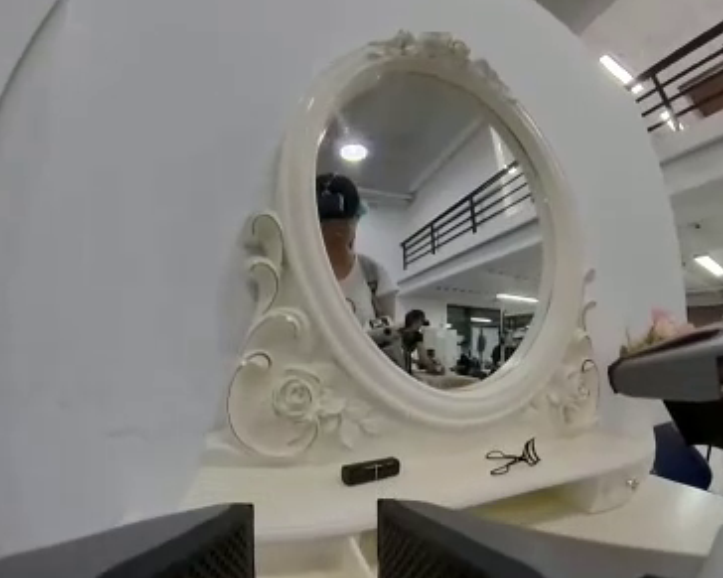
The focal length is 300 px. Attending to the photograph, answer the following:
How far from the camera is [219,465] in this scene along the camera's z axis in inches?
11.74

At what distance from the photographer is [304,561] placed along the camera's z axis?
204 millimetres

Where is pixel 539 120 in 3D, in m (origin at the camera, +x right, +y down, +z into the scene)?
(0.380, -0.368, 0.589)

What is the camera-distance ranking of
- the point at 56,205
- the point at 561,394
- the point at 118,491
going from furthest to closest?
the point at 561,394 → the point at 56,205 → the point at 118,491

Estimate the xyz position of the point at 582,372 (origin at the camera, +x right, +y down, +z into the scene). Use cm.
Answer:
(42.2, 13.8, 49.8)

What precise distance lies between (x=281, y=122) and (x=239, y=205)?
6.22 inches

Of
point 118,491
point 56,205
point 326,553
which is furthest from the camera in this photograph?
point 56,205

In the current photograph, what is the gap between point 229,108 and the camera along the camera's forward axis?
0.43 meters

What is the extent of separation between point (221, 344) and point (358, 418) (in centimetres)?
20.7

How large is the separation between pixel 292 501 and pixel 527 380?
39.7cm

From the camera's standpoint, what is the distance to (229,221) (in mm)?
397

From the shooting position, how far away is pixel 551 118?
2.010 ft

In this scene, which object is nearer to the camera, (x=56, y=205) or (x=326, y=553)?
(x=326, y=553)

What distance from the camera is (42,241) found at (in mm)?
307

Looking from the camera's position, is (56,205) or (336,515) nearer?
(336,515)

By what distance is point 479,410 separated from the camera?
40.3 centimetres

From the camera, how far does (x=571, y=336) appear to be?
495 mm

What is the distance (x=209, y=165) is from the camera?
404mm

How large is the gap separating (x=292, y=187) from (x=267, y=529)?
1.274 ft

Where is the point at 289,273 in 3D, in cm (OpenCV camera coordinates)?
(-8.9, -2.1, 36.7)

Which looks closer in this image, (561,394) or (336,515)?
(336,515)

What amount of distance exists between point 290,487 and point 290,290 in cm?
23.3

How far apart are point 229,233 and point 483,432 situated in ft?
1.54
